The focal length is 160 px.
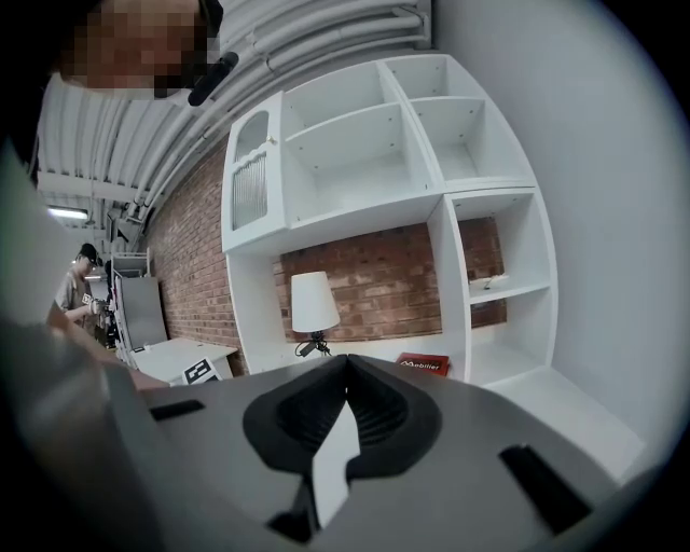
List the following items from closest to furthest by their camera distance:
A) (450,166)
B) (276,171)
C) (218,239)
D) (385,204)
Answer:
(385,204)
(276,171)
(450,166)
(218,239)

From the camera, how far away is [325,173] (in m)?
0.65

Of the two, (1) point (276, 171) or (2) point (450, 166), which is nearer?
(1) point (276, 171)

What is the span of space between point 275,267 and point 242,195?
0.42 meters

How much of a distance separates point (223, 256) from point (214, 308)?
429mm

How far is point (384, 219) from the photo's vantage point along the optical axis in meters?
0.48

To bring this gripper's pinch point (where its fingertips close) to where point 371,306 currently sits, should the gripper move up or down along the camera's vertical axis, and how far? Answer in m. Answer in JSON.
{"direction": "down", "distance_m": 0.084}

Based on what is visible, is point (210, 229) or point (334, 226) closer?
point (334, 226)

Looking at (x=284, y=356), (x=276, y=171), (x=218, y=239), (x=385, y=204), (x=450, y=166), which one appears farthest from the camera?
(x=218, y=239)

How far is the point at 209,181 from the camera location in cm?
102.9

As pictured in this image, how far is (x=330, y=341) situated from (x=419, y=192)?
705 millimetres

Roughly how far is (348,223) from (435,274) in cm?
40.5

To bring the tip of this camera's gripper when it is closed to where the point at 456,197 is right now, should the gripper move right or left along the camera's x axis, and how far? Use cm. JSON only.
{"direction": "right", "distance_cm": 26.2}

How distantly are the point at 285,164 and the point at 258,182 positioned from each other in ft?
0.35

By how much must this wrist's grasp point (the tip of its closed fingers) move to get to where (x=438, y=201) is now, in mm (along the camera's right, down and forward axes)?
(243, -244, 257)

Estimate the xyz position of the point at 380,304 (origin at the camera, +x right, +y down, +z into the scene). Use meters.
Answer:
(0.142, 0.126, 0.676)

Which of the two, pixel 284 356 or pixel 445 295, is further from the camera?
pixel 284 356

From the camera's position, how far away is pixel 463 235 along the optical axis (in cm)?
56.6

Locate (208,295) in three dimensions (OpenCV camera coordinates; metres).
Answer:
(-1.081, 0.164, 1.038)

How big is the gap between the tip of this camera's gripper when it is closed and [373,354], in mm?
575

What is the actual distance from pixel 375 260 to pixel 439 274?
0.869 ft

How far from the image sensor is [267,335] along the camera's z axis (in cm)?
63.4

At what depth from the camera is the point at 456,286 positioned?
1.169ft

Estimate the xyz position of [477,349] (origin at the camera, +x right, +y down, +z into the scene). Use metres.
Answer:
(0.499, 0.287, 0.488)

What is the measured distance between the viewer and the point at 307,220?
0.42m

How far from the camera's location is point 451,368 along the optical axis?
426 mm

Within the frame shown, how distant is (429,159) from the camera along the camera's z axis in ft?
1.06
